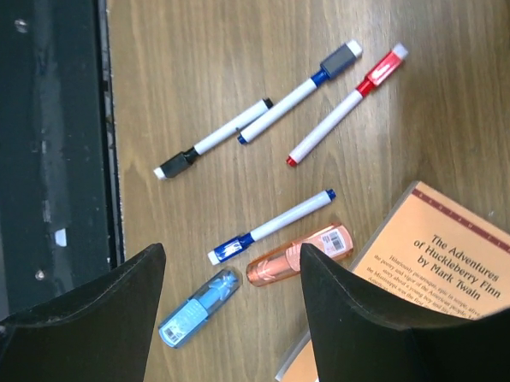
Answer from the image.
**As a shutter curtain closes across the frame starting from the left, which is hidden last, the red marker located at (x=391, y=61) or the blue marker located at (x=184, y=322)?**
the red marker

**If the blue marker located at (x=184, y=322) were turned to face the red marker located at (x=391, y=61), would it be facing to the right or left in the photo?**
right

